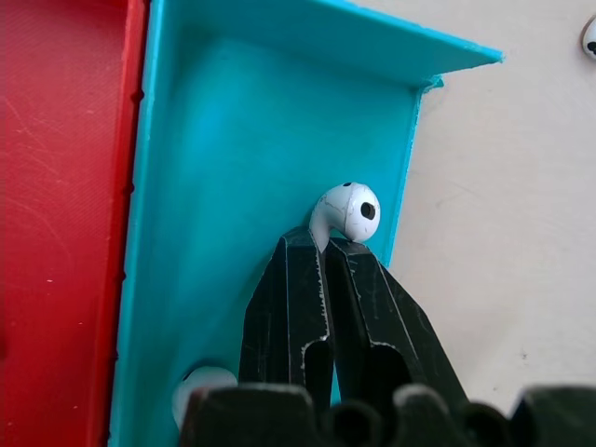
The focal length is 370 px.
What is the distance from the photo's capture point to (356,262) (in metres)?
0.077

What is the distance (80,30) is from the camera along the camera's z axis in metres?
0.087

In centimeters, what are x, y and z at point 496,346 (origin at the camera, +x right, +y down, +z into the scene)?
(7.7, 4.7, 13.6)

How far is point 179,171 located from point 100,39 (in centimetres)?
3.7

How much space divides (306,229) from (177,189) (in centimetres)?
3.6

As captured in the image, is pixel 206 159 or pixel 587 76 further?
pixel 587 76

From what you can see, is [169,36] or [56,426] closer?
[169,36]

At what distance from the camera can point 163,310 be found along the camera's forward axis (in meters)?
0.097

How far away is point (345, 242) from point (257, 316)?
0.031 m

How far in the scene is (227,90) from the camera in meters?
0.093

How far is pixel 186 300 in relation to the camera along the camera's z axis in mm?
98

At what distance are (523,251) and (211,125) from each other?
119 mm

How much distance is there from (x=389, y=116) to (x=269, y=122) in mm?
36

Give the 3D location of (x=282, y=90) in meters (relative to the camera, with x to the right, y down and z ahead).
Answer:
(-0.002, -0.034, 0.096)

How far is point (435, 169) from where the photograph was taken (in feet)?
0.384

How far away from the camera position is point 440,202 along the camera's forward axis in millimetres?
120

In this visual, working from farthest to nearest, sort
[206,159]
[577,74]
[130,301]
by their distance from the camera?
[577,74], [206,159], [130,301]

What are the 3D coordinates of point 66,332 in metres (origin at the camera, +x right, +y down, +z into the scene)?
(-0.060, 0.029, 0.096)

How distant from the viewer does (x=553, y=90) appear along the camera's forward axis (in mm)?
128

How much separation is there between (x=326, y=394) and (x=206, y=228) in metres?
0.053

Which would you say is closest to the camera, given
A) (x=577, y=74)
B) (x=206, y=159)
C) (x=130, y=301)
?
(x=130, y=301)

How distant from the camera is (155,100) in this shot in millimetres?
66

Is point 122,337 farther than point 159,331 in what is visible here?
No
